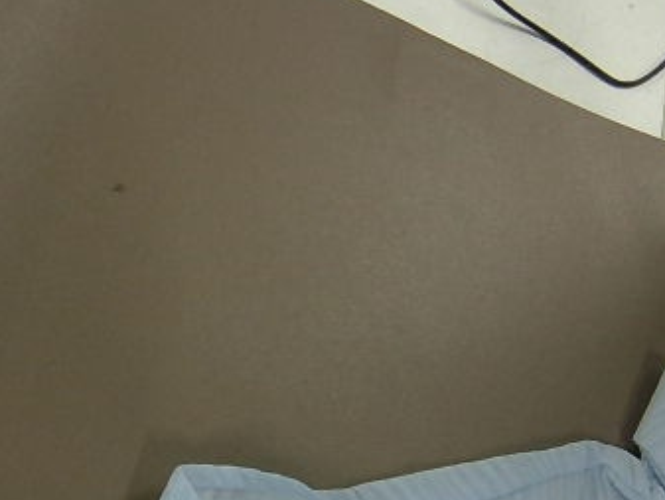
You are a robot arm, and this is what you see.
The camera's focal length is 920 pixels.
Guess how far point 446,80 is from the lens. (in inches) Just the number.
14.4
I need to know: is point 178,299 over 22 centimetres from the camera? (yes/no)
yes
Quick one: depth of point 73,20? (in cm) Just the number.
30.8
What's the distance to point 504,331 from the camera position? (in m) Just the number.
0.333
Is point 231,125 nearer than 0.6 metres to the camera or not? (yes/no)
yes
